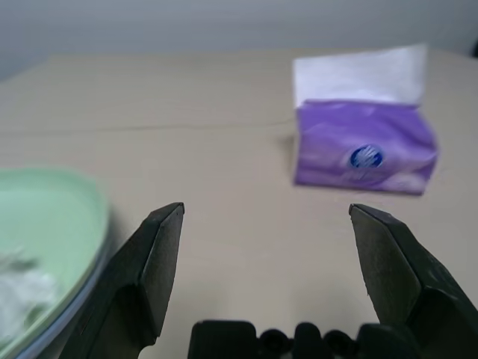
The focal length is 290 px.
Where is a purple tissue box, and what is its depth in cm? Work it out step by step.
Pixel: (355, 145)
Edge pixels: (297, 141), (436, 151)
Size in pixels = √((436 - 297)² + (151 - 141)²) = 139 px
True size ≈ 11.6 cm
Depth = focal length · true size / size in pixels = 290 · 11.6 / 139 = 24.2 cm
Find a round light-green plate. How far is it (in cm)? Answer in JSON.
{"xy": [54, 209], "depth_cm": 22.3}
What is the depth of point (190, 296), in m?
0.18
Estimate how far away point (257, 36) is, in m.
1.05
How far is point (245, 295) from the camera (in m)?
0.18
